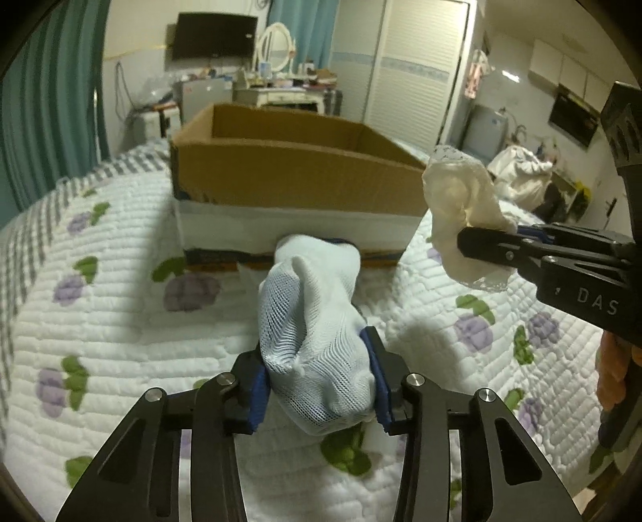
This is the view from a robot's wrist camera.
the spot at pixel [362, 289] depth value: 22.4 centimeters.
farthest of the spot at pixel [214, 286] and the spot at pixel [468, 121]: The spot at pixel [468, 121].
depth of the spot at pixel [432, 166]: 11.5 centimeters.
